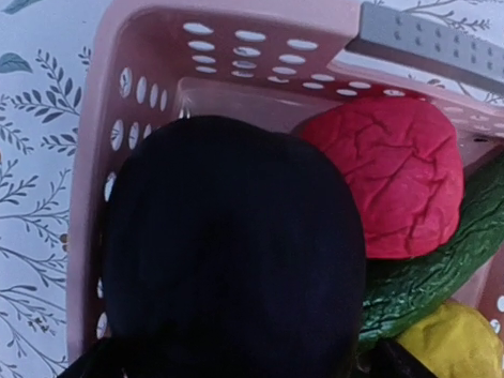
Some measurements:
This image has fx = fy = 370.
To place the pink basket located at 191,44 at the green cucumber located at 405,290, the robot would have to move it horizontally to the right in the image.
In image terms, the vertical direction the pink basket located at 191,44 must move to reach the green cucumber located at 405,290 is down.
